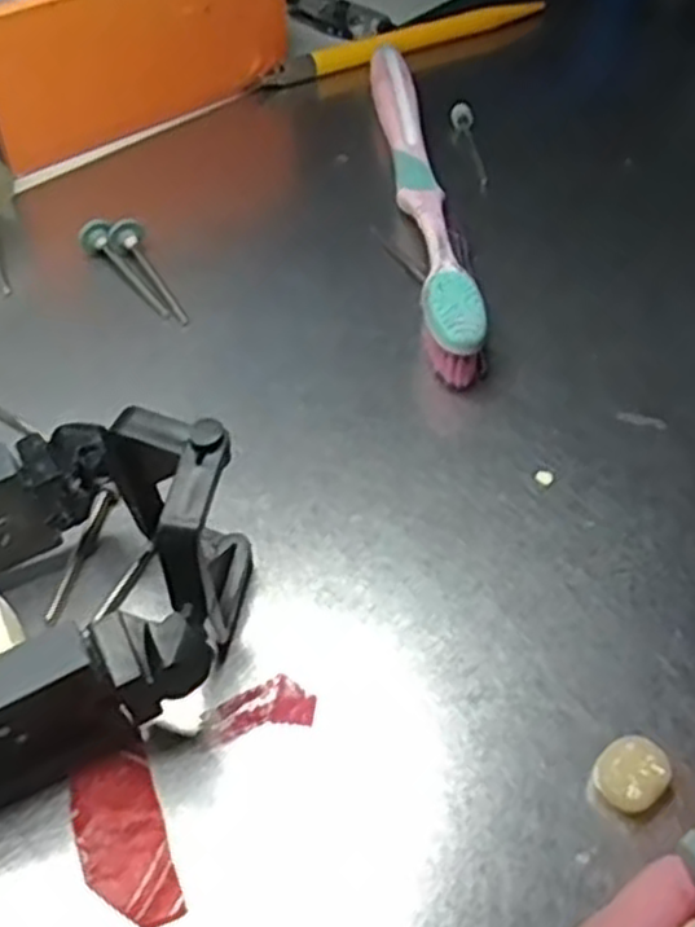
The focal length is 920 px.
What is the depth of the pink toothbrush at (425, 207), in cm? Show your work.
Opposite edges: (394, 49), (465, 390)
True size across the view ≈ 10.7 cm
Apparent size = √((465 - 394)² + (390 - 49)²) = 348 px
Depth = focal length · true size / apparent size = 920 · 10.7 / 348 = 28.3 cm
